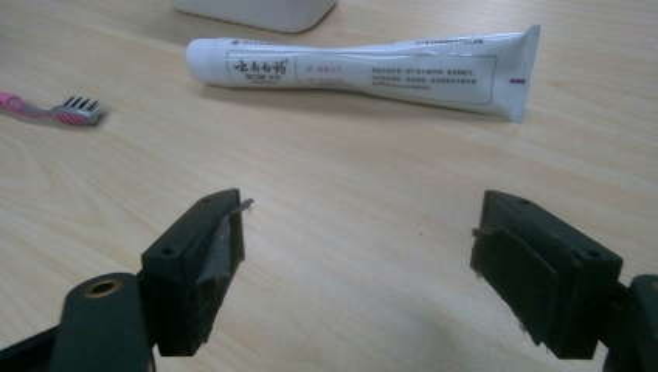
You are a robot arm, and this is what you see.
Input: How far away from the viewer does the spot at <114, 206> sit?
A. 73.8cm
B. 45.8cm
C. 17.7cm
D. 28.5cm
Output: C. 17.7cm
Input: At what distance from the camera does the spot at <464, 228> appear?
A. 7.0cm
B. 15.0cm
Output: B. 15.0cm
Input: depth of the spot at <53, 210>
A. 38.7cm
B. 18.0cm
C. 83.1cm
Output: B. 18.0cm
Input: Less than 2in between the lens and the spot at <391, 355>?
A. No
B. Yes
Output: A. No
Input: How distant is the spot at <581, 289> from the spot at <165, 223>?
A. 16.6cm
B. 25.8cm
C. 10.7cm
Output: A. 16.6cm
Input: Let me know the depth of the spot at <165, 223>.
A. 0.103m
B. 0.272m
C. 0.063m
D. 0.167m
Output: D. 0.167m
